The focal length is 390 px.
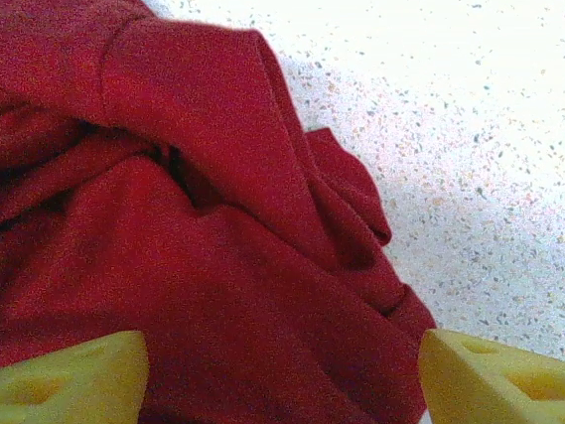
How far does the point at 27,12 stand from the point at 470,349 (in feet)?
0.485

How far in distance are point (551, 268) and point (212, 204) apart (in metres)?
0.181

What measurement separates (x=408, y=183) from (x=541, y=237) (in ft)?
0.255

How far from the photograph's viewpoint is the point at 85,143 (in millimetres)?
122

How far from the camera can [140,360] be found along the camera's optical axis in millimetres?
91

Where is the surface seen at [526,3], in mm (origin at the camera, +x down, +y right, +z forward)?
(-138, 162, 255)

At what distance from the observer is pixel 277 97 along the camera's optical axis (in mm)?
133

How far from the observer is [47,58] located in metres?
0.103

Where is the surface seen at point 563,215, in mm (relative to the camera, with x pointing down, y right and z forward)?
(2, 154, 213)

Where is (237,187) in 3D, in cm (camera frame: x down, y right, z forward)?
(-0.8, -1.4, 12.3)

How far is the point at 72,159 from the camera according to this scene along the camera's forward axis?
121 millimetres

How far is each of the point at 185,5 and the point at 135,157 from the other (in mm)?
128

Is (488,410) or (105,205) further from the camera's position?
(105,205)

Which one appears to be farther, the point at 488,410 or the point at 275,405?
the point at 275,405

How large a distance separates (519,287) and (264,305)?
147mm

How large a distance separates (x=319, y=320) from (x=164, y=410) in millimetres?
52

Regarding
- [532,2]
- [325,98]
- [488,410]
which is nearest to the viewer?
[488,410]

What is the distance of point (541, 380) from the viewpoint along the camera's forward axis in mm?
71

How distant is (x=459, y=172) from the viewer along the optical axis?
0.210 m

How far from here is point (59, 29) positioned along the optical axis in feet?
0.356

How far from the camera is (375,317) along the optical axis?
4.93 inches

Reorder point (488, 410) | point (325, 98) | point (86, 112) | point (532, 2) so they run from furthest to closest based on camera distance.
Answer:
point (532, 2), point (325, 98), point (86, 112), point (488, 410)

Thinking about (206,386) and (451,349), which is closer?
(451,349)
